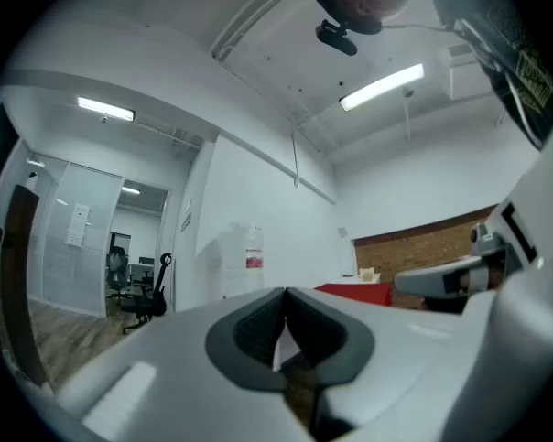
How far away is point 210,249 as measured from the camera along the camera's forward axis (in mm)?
823

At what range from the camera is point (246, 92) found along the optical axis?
4.253 feet

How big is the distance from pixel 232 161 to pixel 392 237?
266.3 centimetres

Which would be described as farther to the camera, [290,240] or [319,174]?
[319,174]

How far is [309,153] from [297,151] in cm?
40.7

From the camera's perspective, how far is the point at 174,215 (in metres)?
2.134

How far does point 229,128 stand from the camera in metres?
1.035

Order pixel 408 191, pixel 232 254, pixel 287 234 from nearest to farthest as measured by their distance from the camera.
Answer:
pixel 232 254 → pixel 287 234 → pixel 408 191

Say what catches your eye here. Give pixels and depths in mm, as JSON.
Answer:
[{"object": "bottle", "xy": [246, 259], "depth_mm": 693}]

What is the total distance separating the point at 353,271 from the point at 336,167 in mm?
2141

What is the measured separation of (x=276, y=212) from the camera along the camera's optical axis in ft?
4.330

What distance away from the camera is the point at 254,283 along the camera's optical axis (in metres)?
0.691

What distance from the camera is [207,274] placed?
772mm

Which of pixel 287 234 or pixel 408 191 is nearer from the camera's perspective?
pixel 287 234

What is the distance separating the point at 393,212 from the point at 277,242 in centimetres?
204.2

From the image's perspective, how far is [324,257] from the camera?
6.005 feet

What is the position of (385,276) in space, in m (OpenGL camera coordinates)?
(1.877, -0.973, -1.907)

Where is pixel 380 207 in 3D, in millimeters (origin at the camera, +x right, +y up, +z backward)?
(1783, 235, -2027)
